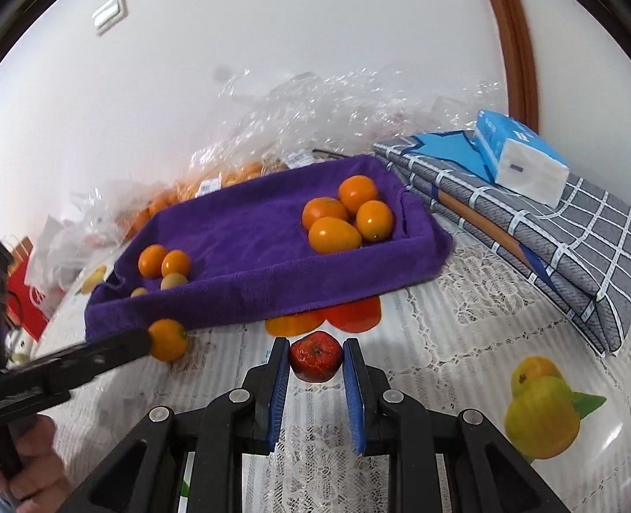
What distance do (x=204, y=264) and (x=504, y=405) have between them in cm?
27.8

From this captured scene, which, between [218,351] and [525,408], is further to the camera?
[218,351]

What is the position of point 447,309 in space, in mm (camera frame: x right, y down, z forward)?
(88, 34, 158)

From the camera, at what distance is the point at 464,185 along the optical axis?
196 millimetres

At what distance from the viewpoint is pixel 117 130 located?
1.346 ft

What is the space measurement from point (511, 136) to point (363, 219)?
0.18 meters

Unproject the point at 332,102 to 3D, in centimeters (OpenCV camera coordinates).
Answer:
(2.9, -26.7, 40.1)

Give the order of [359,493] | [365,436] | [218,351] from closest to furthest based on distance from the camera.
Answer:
1. [365,436]
2. [359,493]
3. [218,351]

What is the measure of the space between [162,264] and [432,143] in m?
0.35

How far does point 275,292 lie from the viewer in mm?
176

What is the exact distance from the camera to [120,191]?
0.34m

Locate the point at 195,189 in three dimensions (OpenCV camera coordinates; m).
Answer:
(-0.211, -0.122, 0.425)

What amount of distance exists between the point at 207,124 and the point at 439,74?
18.08 inches

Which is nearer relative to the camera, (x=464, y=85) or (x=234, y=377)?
(x=234, y=377)

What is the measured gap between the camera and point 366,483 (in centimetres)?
8.7

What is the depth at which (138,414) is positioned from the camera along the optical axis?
135 mm

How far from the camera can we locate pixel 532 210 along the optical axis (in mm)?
177

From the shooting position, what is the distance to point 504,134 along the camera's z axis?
0.20 m

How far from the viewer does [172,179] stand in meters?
0.49

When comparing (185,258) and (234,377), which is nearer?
(234,377)

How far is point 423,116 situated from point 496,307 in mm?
383

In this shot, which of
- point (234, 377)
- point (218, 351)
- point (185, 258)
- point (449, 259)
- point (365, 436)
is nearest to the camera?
point (365, 436)

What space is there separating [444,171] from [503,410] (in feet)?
0.66
